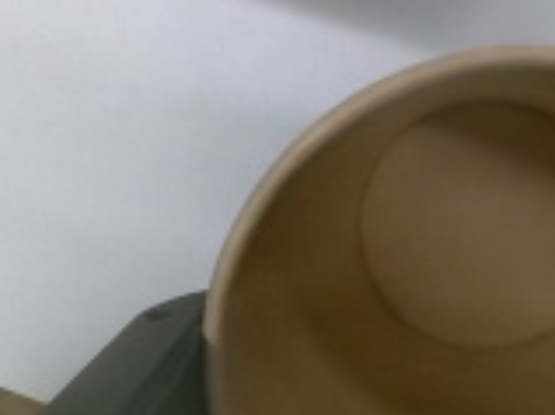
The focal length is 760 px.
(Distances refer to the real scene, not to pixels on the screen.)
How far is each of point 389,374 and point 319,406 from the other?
0.033 m

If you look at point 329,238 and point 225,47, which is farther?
point 225,47

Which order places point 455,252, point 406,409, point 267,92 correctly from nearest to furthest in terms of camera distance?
point 406,409 < point 455,252 < point 267,92

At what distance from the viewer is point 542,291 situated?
14.9 cm

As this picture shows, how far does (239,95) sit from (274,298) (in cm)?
22.7

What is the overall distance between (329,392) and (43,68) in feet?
0.849

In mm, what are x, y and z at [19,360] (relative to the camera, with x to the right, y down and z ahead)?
(-113, 70, 363)

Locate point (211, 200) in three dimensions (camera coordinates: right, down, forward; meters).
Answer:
(-0.025, -0.002, 0.327)

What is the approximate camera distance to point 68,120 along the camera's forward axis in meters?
0.333

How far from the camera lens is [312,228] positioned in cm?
11.2

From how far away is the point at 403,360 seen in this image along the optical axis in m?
0.137

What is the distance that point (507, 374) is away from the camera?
5.49 inches

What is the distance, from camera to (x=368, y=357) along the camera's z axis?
128 mm

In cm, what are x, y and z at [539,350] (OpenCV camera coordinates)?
(5.3, 2.9, 14.6)

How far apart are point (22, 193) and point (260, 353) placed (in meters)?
0.275

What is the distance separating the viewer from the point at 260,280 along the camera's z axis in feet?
0.290

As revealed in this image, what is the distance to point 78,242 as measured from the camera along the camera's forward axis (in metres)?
0.344

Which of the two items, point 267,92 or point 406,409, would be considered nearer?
point 406,409

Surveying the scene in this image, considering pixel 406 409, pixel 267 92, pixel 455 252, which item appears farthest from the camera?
pixel 267 92

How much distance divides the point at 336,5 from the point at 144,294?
146 millimetres

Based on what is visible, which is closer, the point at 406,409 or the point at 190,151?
the point at 406,409

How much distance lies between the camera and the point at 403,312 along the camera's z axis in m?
0.157

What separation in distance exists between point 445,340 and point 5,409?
430 millimetres
